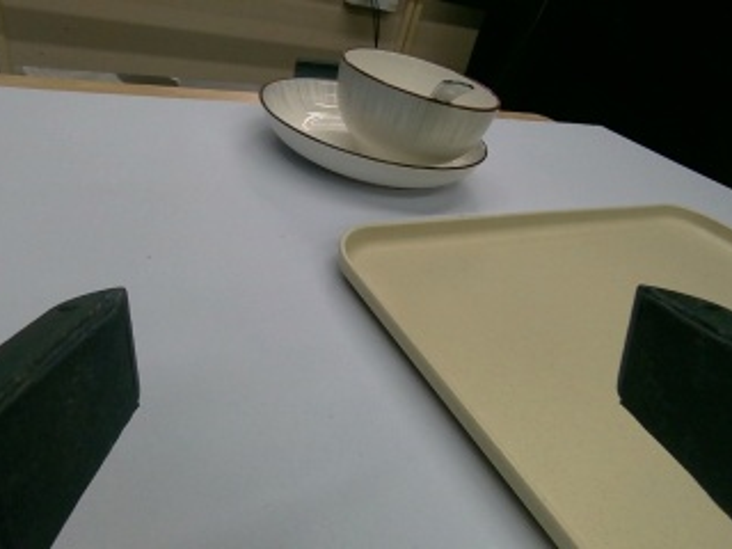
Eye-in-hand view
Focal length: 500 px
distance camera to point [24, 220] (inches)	8.7
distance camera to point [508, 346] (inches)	9.5
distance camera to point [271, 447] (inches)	6.3
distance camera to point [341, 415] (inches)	7.1
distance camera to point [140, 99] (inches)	15.0
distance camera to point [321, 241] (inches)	10.9
